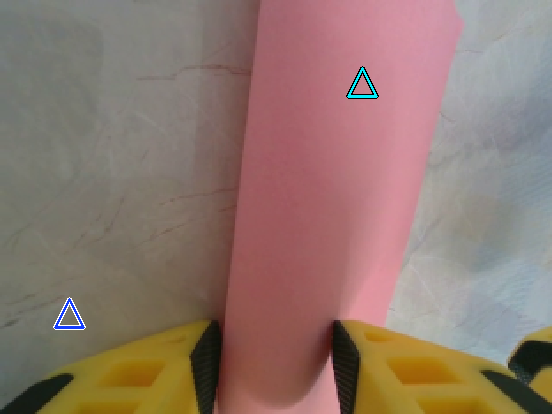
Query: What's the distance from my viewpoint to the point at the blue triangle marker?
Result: 2.7 in
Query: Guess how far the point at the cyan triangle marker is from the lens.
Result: 3.3 in
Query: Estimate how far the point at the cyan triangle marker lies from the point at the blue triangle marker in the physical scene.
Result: 3.3 in
